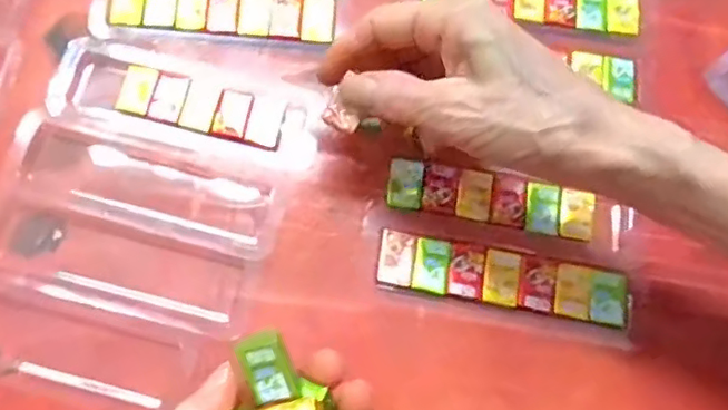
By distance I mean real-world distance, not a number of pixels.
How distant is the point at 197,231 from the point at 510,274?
153 mm

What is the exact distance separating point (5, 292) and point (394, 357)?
0.19 metres

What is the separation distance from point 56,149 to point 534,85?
0.23 meters

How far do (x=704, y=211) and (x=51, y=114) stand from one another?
0.29m

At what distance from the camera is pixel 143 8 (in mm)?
347

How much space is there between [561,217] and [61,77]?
265 mm

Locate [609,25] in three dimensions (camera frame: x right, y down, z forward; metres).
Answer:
(0.134, -0.099, 0.375)

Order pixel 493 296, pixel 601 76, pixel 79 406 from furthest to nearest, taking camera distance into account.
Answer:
pixel 601 76 > pixel 493 296 > pixel 79 406

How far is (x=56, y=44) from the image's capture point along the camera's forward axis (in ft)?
1.11

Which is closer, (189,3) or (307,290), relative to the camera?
(307,290)

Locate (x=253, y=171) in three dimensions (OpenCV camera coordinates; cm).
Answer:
(-5.6, -1.7, 33.3)

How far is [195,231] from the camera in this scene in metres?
0.32

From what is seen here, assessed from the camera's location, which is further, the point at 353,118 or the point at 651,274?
the point at 651,274

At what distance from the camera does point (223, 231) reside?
32.1cm

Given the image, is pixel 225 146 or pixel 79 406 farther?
pixel 225 146

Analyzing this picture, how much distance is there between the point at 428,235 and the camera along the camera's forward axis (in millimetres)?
330

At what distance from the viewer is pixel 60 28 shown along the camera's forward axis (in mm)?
341

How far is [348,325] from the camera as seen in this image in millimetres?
315

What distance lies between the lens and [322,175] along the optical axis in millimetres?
336

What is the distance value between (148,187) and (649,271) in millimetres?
252

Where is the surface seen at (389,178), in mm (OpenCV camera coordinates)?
(12, -13, 336)

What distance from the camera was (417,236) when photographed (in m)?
0.33

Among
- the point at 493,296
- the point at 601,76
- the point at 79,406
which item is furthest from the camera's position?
the point at 601,76
